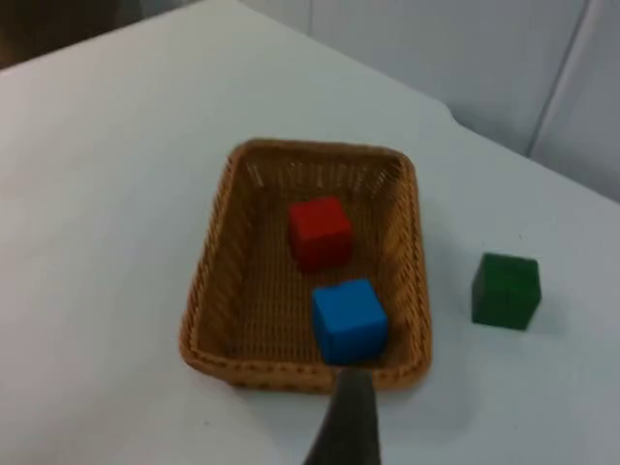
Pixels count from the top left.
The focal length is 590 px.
The spot at (511,422) — depth? Measure in cm. Roughly is fine. Don't use digits. Answer: Forty-eight centimetres
Measure the straight-line distance from the spot at (588,257) to the spot at (364,146). Measure in cm. Roughly is fine. Don't use digits. Answer: Twenty-six centimetres
does the camera sit more than 45 centimetres from the spot at (507,185)
Return a boolean. Answer: True
What's the z-distance of the spot at (420,66) from the camera? Measure in cm. Roughly is fine. Don't use digits. Answer: Eighty-two centimetres
